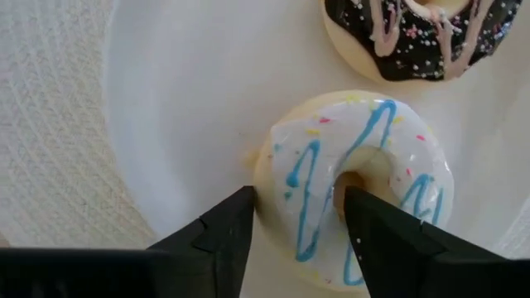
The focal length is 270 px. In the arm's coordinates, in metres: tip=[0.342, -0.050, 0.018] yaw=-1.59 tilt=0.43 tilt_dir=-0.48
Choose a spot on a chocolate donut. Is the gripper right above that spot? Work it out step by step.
Chocolate donut: at (415, 33)
Where the gripper would land: (292, 198)
Gap right in the image ≈ 0.044 m
Gap up in the image ≈ 0.065 m
Image right, in the arm's axes = (cos(yaw), sin(yaw)) = (cos(-1.59), sin(-1.59)) = (-0.019, -1.000)
Image up, in the arm's axes = (-sin(yaw), cos(yaw)) = (1.000, -0.019)
Move = gap right × image right + gap up × image up = 0.044 × (-0.019, -1.000) + 0.065 × (1.000, -0.019) = (0.064, -0.045) m
Target = tip + move = (0.342, -0.050) + (0.064, -0.045) = (0.406, -0.095) m
Length of the move = √(0.064² + (-0.045)²) = 0.078 m
Lined up (within 0.02 m)? 0.078 ≥ 0.02, so no
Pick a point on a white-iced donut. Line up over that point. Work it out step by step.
White-iced donut: at (356, 179)
Where the gripper would land: (292, 198)
Gap right in the image ≈ 0.027 m
Gap up in the image ≈ 0.008 m
Image right, in the arm's axes = (cos(yaw), sin(yaw)) = (cos(-1.59), sin(-1.59)) = (-0.019, -1.000)
Image up, in the arm's axes = (-sin(yaw), cos(yaw)) = (1.000, -0.019)
Move = gap right × image right + gap up × image up = 0.027 × (-0.019, -1.000) + 0.008 × (1.000, -0.019) = (0.007, -0.027) m
Target = tip + move = (0.342, -0.050) + (0.007, -0.027) = (0.349, -0.077) m
Length of the move = √(0.007² + (-0.027)²) = 0.028 m
Lined up to begin with (within 0.02 m)? 0.028 ≥ 0.02, so no
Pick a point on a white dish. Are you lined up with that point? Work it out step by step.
White dish: at (183, 124)
Where the gripper would land: (292, 198)
Gap right in the image ≈ -0.044 m
Gap up in the image ≈ 0.031 m
Image right, in the arm's axes = (cos(yaw), sin(yaw)) = (cos(-1.59), sin(-1.59)) = (-0.019, -1.000)
Image up, in the arm's axes = (-sin(yaw), cos(yaw)) = (1.000, -0.019)
Move = gap right × image right + gap up × image up = -0.044 × (-0.019, -1.000) + 0.031 × (1.000, -0.019) = (0.032, 0.043) m
Target = tip + move = (0.342, -0.050) + (0.032, 0.043) = (0.374, -0.007) m
Length of the move = √(0.032² + 0.043²) = 0.054 m
Lined up (within 0.02 m)? 0.054 ≥ 0.02, so no
